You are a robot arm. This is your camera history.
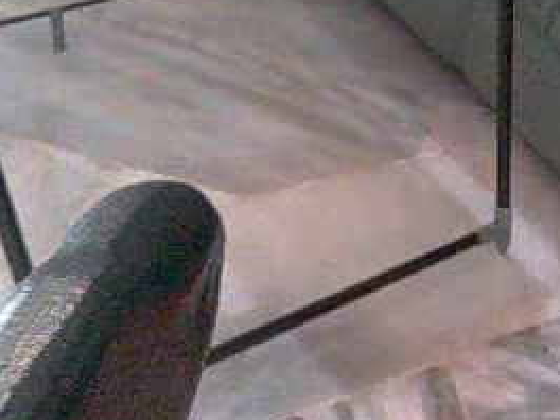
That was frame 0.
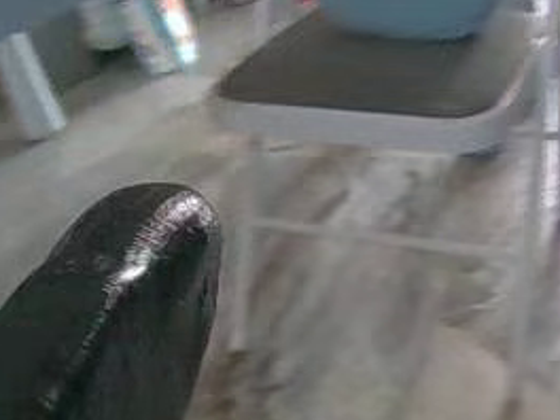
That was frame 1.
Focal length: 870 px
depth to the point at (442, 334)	119 cm
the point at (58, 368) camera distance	7 cm
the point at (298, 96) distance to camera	97 cm
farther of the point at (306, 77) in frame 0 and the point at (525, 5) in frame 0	the point at (306, 77) in frame 0
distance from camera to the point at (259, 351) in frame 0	94 cm
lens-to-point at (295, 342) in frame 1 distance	124 cm
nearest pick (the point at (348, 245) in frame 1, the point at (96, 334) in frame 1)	the point at (96, 334) in frame 1
